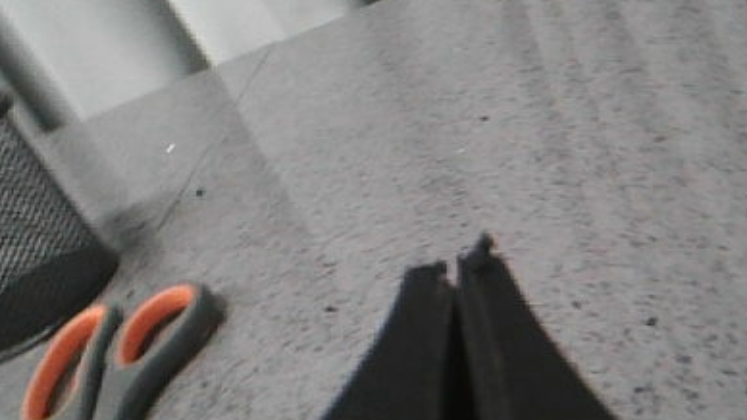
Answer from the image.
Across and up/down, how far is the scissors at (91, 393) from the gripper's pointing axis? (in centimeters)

left 13.1 centimeters and down 15.8 centimeters

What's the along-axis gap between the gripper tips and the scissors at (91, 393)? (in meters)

approximately 0.184 meters

